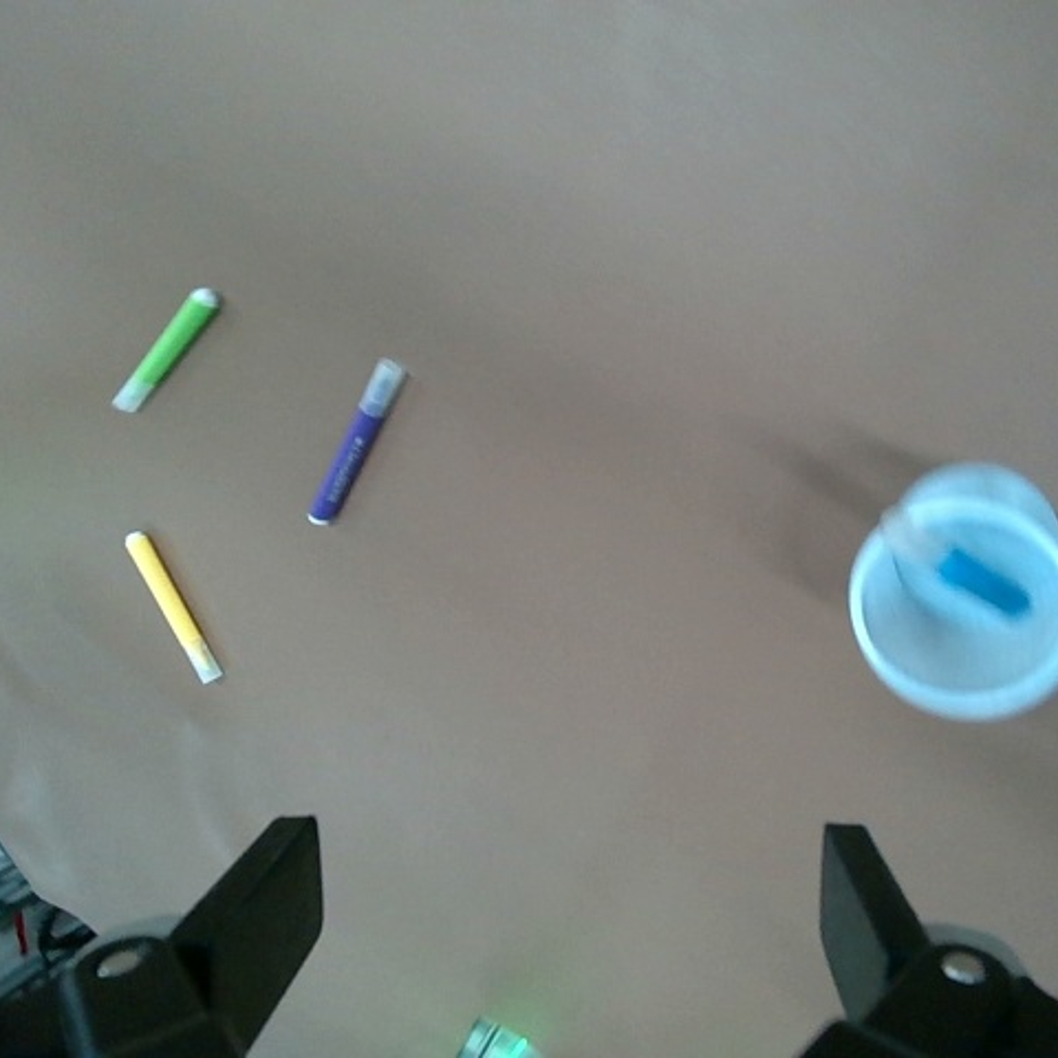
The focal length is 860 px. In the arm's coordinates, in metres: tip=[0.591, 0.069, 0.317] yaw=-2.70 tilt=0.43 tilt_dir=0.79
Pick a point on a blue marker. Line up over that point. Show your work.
Blue marker: pixel (984, 583)
Spot straight below the gripper: (849, 498)
Error right in the image ≈ 0.070 m
Error up in the image ≈ -0.021 m
Image right, in the arm's axes = (cos(yaw), sin(yaw)) = (cos(-2.70), sin(-2.70)) = (-0.904, -0.427)
Image up, in the arm's axes = (-sin(yaw), cos(yaw)) = (0.427, -0.904)
Move = error right × image right + error up × image up = 0.070 × (-0.904, -0.427) + (-0.021) × (0.427, -0.904) = (-0.072, -0.011) m
Target = tip + move = (0.591, 0.069) + (-0.072, -0.011) = (0.519, 0.058) m
Distance to move = √((-0.072)² + (-0.011)²) = 0.073 m
Lined up before the move (within 0.02 m)? 0.073 ≥ 0.02, so no
